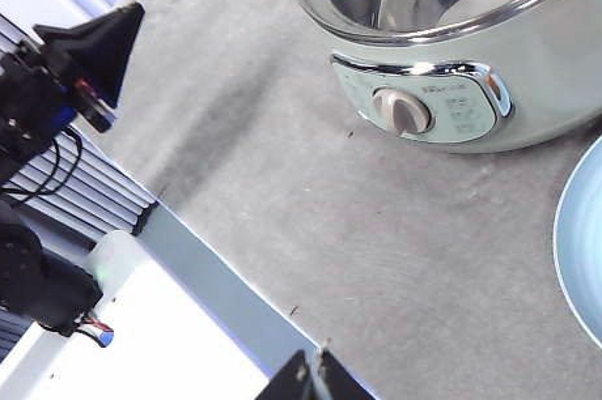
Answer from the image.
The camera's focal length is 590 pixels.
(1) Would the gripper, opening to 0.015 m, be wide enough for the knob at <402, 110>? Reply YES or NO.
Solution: NO.
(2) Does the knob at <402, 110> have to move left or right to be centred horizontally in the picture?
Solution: Left.
